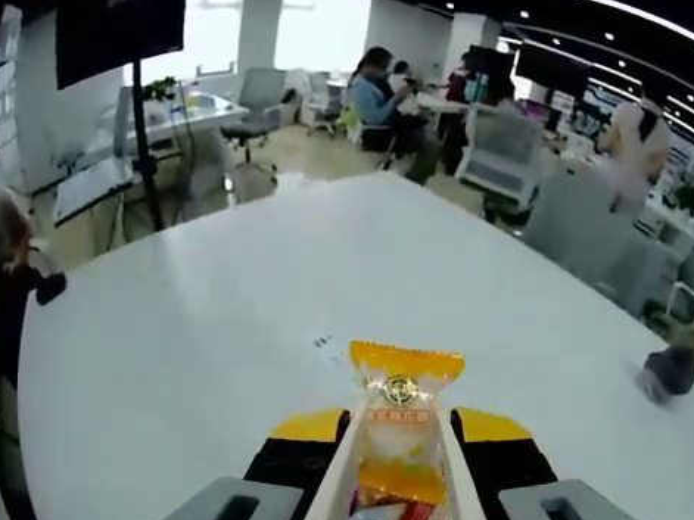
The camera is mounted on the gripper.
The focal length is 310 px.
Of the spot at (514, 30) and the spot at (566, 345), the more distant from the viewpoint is the spot at (514, 30).
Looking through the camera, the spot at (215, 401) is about 0.4 m away.
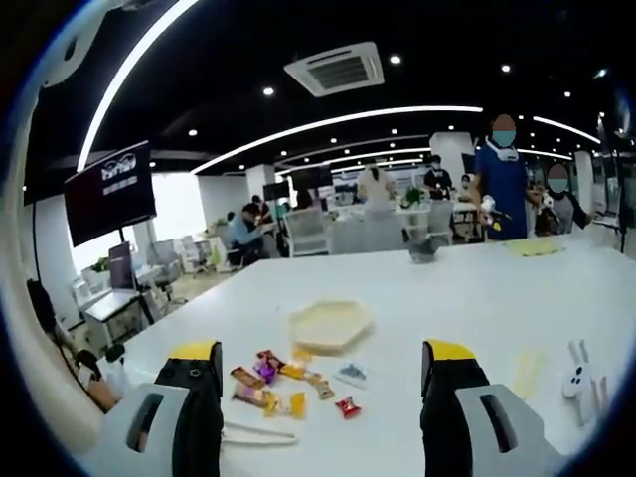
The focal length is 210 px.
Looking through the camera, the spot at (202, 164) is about 4.7 m away.
